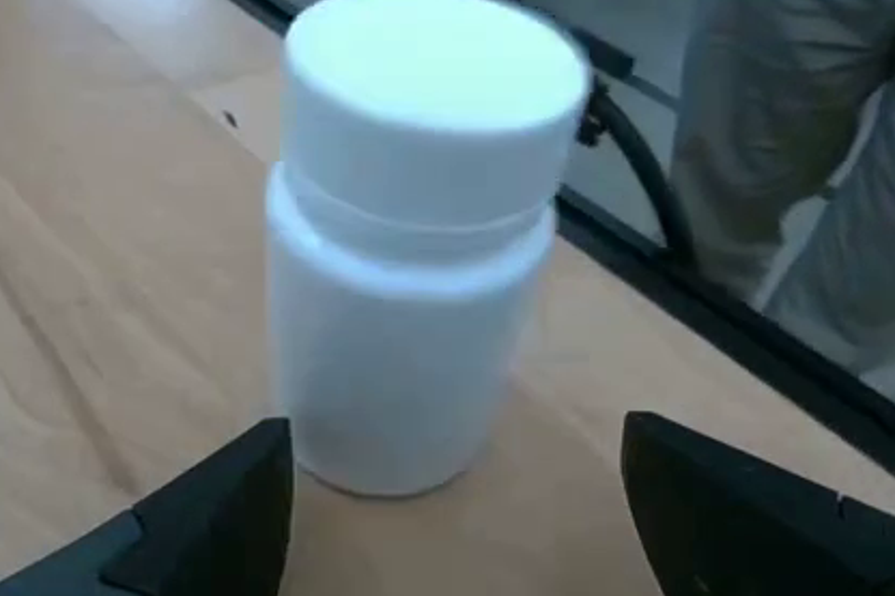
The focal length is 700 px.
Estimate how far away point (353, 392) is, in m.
0.096
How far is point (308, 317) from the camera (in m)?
0.090
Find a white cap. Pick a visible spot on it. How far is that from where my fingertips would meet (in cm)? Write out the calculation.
Where the fingertips would meet: pixel (453, 437), depth ≈ 11.0 cm
White cap: pixel (437, 80), depth ≈ 7.2 cm
Ahead = object depth − fingertip depth = 7.2 − 11.0 = -3.8 cm
Right of the fingertips ≈ -0.5 cm
Down from the fingertips ≈ -4.3 cm
Total distance = √(ahead² + right² + down²) = √((-3.8)² + (-0.5)² + (-4.3)²) = 5.8 cm
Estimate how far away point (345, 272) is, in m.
0.081
